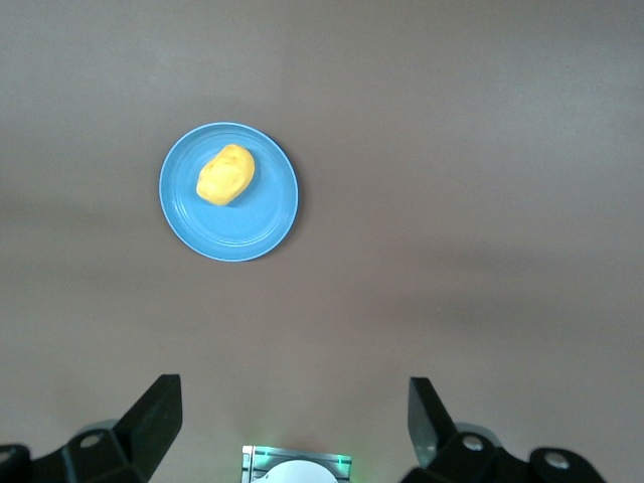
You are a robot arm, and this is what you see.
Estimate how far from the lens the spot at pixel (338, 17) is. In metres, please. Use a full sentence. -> The distance from the camera to the spot at pixel (338, 17) is 0.520 m.
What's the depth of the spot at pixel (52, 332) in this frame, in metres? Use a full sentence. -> Looking through the camera, the spot at pixel (52, 332) is about 0.643 m away.
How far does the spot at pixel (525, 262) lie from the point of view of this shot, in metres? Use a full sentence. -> Relative to the camera, the spot at pixel (525, 262) sits at a depth of 0.600 m.
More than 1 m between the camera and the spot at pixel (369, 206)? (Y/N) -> N.
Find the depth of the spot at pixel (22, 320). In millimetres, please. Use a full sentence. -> The camera sees the spot at pixel (22, 320) at a depth of 638 mm.
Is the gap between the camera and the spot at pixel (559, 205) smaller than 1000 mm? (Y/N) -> Y.
